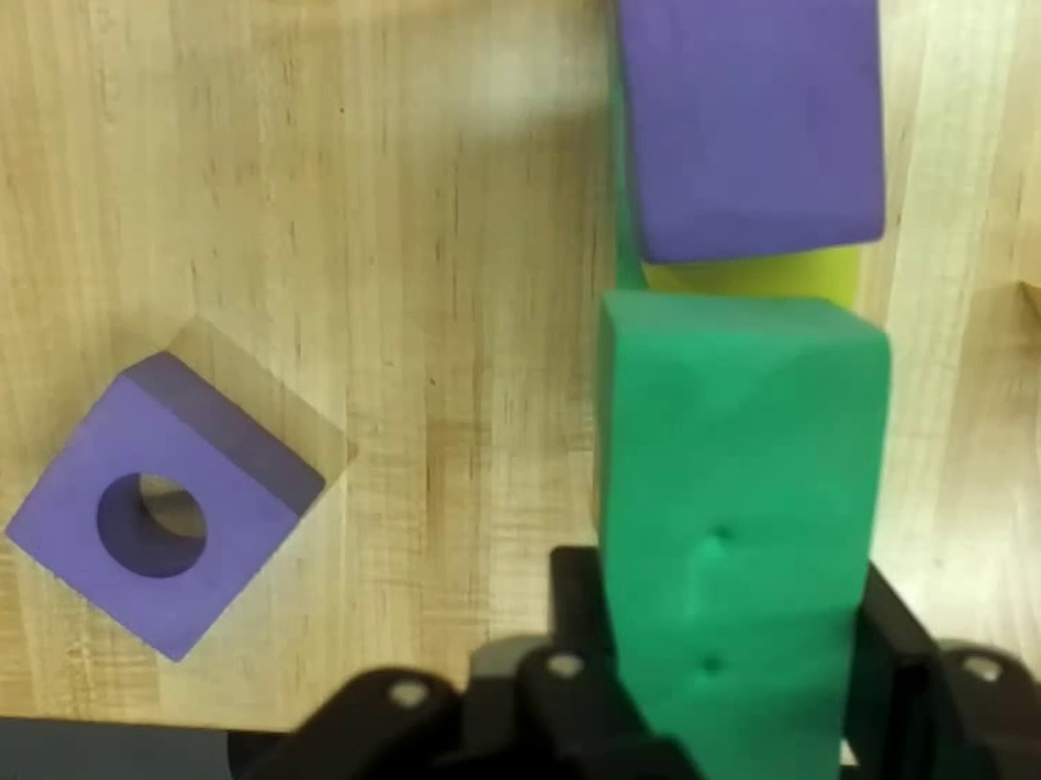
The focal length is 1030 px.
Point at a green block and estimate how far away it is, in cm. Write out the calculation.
Position in the image: (741, 377)
Endpoints: (601, 552), (868, 563)
Span in the image = √((868 - 601)² + (563 - 552)²) = 267 px
Physical span ≈ 3.8 cm
Depth = focal length · physical span / span in the image = 1030 · 3.8 / 267 = 14.7 cm
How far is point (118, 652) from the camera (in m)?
0.41
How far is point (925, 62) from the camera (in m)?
0.32
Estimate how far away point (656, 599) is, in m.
0.15
